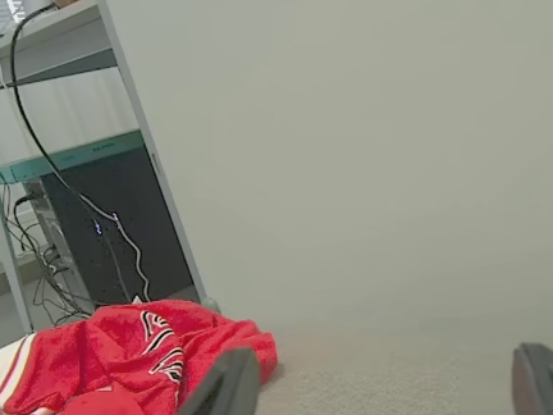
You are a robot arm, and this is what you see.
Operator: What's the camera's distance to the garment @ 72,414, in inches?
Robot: Close to 17.4 in.
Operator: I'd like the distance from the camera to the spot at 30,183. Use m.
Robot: Approximately 1.735 m.
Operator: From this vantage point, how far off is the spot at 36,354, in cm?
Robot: Estimated at 51.9 cm.
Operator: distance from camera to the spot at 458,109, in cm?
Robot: 71.7 cm, roughly.
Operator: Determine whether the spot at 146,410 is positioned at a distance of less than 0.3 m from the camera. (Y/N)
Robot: N
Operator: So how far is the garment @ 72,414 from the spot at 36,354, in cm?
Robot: Roughly 9.5 cm in a straight line.
